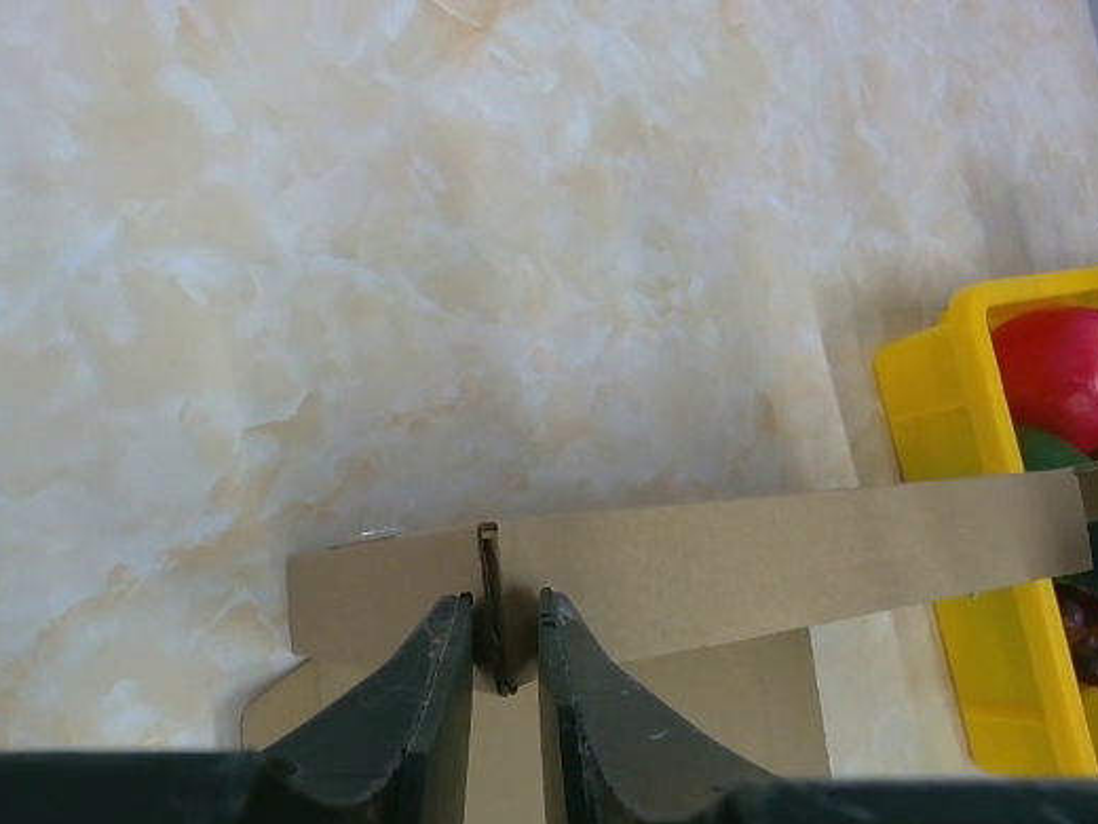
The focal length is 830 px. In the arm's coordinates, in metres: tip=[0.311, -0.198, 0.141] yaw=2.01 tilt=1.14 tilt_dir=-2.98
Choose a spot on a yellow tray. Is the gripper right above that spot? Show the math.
Yellow tray: pixel (1031, 723)
Going straight down, the gripper lands at: (501, 614)
Error right in the image ≈ 0.325 m
Error up in the image ≈ -0.035 m
Image right, in the arm's axes = (cos(yaw), sin(yaw)) = (cos(2.01), sin(2.01)) = (-0.425, 0.905)
Image up, in the arm's axes = (-sin(yaw), cos(yaw)) = (-0.905, -0.425)
Move = error right × image right + error up × image up = 0.325 × (-0.425, 0.905) + (-0.035) × (-0.905, -0.425) = (-0.106, 0.309) m
New position = tip + move = (0.311, -0.198) + (-0.106, 0.309) = (0.205, 0.111) m
Distance to move = √((-0.106)² + 0.309²) = 0.327 m
Lined up (within 0.02 m)? 0.327 ≥ 0.02, so no
